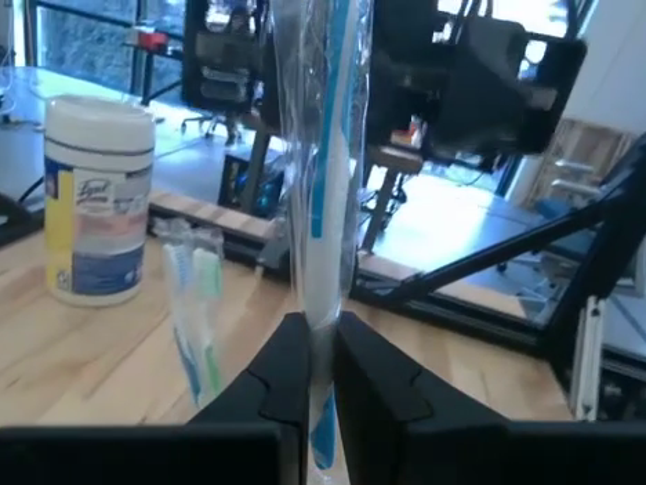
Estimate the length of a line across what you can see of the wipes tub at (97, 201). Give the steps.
Real span ≈ 10.1 cm
Edge pixels: (46, 200), (148, 200)
Span in pixels = 148 - 46 = 102 px
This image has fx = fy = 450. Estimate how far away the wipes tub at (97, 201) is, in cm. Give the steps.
Depth = focal length × real span / span in pixels = 450 × 10.1 / 102 = 44.6 cm
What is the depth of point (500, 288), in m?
2.896
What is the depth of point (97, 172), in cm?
43.6
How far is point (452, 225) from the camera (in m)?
3.714
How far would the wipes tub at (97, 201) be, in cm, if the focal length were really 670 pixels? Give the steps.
Depth = focal length × real span / span in pixels = 670 × 10.1 / 102 = 66.3 cm
